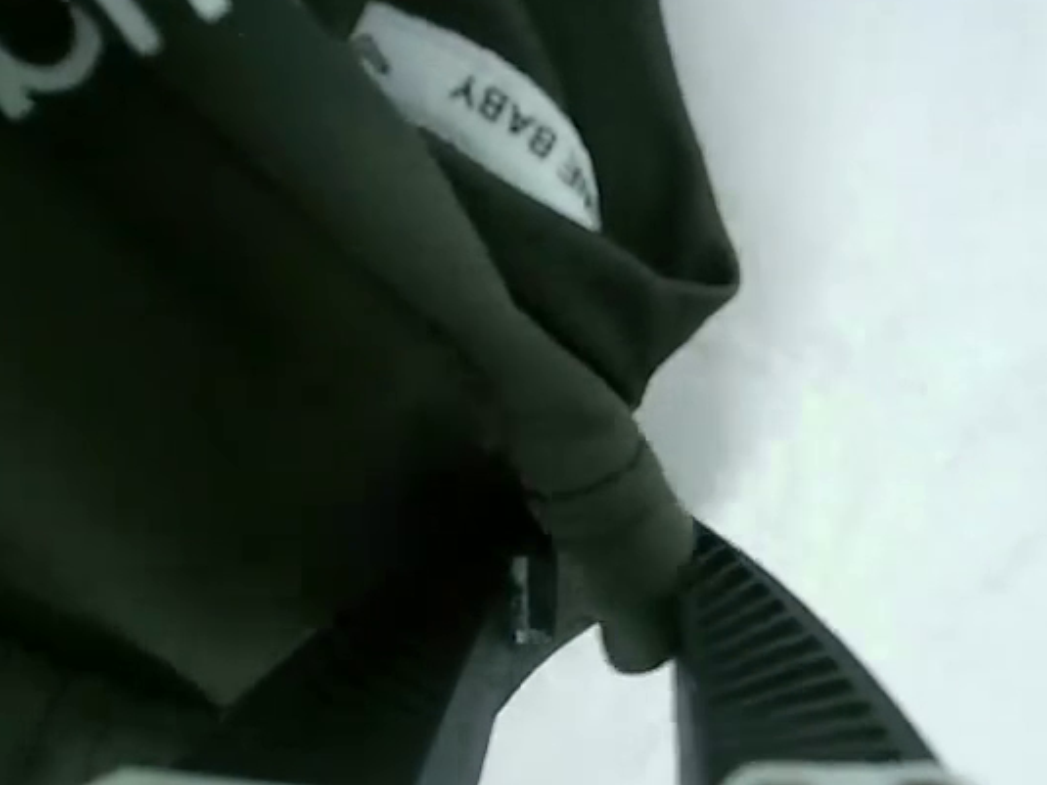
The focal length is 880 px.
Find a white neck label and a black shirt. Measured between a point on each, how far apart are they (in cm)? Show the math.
White neck label: at (484, 116), depth ≈ 9.0 cm
Black shirt: at (251, 369), depth ≈ 11.2 cm
Offset in the image plane ≈ 4.1 cm
Depth offset = 11.2 - 9.0 = 2.2 cm
Total distance = √(offset in the image plane² + depth offset²) = √(4.1² + 2.2²) = 4.7 cm
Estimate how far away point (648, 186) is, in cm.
9.6
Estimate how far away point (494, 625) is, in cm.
11.2
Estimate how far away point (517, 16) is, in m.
0.086
